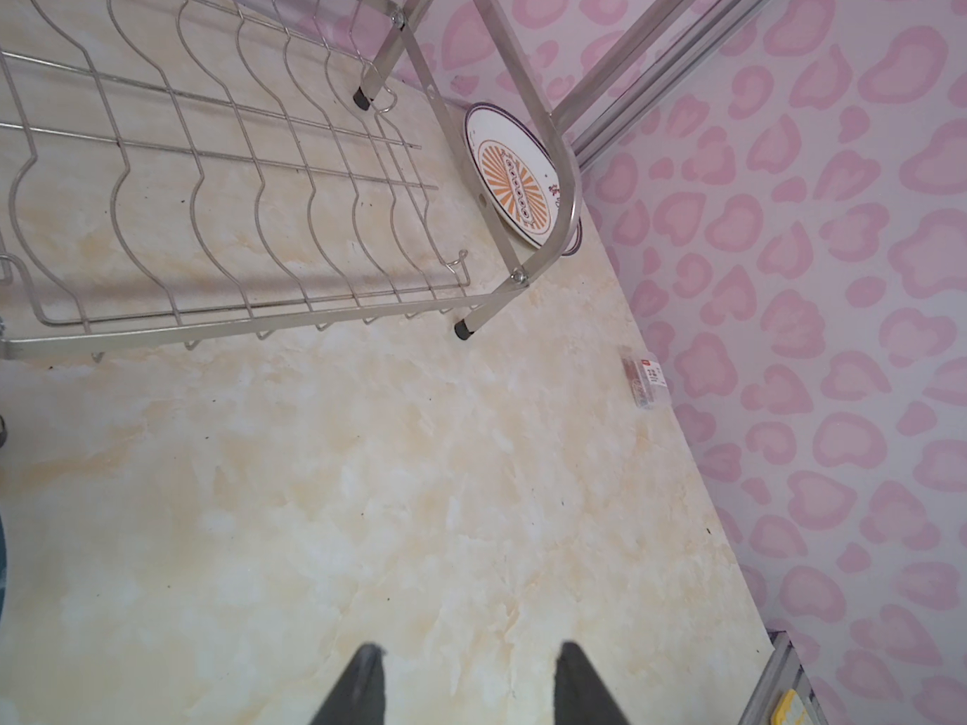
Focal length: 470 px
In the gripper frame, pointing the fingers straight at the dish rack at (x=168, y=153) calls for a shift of 18 centimetres to the left and 9 centimetres up.
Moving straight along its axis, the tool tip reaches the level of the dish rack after 27 centimetres.
